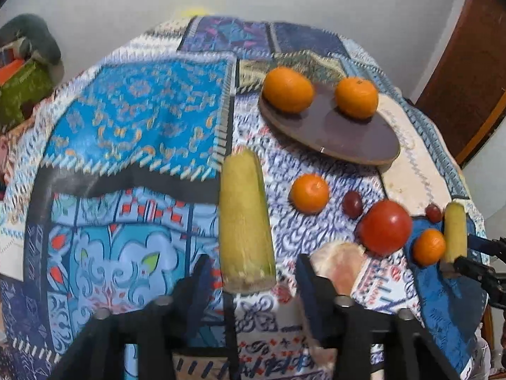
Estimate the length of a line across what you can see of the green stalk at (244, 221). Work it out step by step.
True span ≈ 3.5 cm
Edge pixels: (218, 225), (269, 218)
Span in the image = √((269 - 218)² + (225 - 218)²) = 51 px
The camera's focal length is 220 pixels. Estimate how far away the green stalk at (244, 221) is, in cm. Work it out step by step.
Depth = focal length · true span / span in the image = 220 · 3.5 / 51 = 15.1 cm
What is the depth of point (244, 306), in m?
0.135
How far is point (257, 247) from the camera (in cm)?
13.2
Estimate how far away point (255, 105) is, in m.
0.248
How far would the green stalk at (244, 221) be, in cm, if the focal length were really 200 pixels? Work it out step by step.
Depth = focal length · true span / span in the image = 200 · 3.5 / 51 = 13.7 cm
